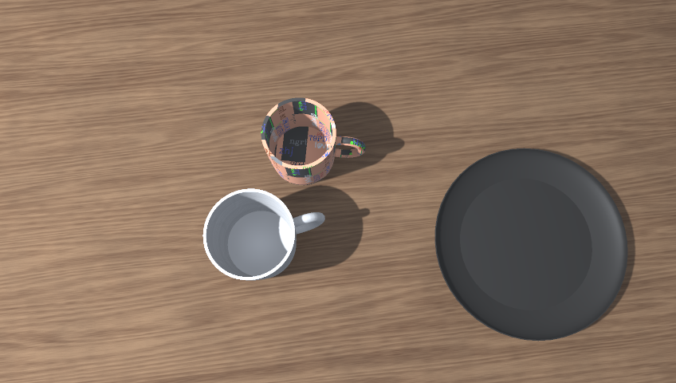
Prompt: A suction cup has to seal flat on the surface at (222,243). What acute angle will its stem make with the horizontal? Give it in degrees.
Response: 4

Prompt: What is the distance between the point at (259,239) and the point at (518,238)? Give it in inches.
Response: 12

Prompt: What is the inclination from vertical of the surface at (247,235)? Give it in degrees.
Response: 90

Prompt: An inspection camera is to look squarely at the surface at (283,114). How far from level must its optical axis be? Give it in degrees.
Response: 0

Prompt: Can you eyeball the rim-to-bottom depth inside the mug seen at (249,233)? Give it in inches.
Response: 3

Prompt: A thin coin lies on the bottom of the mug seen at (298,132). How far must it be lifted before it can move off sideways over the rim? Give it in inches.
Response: 3

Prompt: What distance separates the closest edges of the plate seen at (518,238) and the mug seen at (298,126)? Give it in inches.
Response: 4

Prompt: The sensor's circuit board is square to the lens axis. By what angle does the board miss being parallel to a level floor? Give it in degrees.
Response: 12

